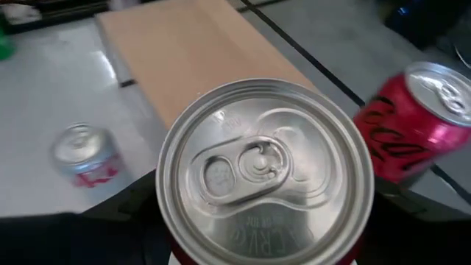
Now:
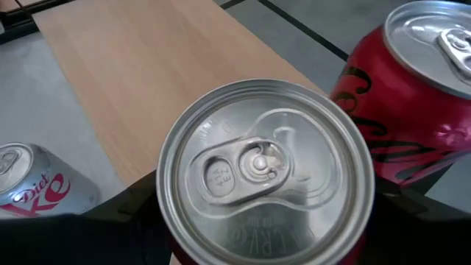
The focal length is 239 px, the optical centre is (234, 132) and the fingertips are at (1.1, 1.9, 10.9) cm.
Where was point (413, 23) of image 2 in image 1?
[421, 74]
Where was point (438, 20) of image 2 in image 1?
[436, 76]
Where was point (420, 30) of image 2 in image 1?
[426, 81]
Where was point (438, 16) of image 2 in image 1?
[436, 73]
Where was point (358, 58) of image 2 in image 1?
[386, 91]
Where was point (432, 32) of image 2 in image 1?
[433, 83]
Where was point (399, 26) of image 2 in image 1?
[414, 75]
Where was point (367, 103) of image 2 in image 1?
[389, 118]
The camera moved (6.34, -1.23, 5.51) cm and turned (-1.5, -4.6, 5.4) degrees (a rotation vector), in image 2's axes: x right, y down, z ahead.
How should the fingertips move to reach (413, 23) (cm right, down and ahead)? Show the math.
Same point in image 1: (421, 74)
Lens distortion: small, but there's too little parallax to triangulate reliably
Depth: about 9.5 cm
Right of the camera = (x - centre x) * depth / focal length = (413 - 234) * 9.5 / 239 = 7.1 cm
Down from the camera = (y - centre y) * depth / focal length = (23 - 132) * 9.5 / 239 = -4.3 cm
Offset = (right, down, depth) - fingertips = (7.1, -4.3, 9.5) - (1.1, 1.9, 10.9) = (6.0, -6.2, -1.4) cm
Between the fingers? no
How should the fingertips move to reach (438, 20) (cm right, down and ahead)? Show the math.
Same point in image 1: (436, 76)
Lens distortion: small, but there's too little parallax to triangulate reliably
Depth: about 9.5 cm
Right of the camera = (x - centre x) * depth / focal length = (438 - 234) * 9.5 / 239 = 8.1 cm
Down from the camera = (y - centre y) * depth / focal length = (20 - 132) * 9.5 / 239 = -4.5 cm
Offset = (right, down, depth) - fingertips = (8.1, -4.5, 9.5) - (1.1, 1.9, 10.9) = (7.0, -6.4, -1.4) cm
Between the fingers? no
